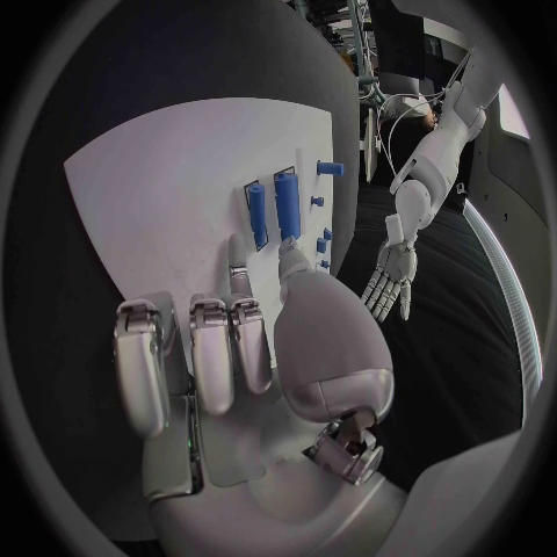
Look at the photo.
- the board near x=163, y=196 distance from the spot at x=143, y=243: 1.1in
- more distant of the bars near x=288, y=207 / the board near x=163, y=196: the bars
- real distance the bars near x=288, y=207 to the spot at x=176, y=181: 4.2in
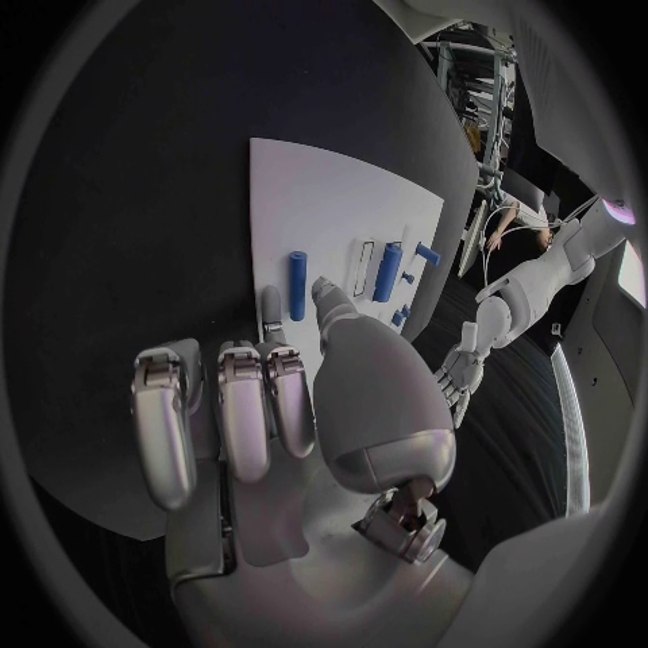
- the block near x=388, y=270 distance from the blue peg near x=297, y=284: 4.9in
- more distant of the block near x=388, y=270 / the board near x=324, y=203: the block
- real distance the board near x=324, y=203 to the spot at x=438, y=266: 19.2in
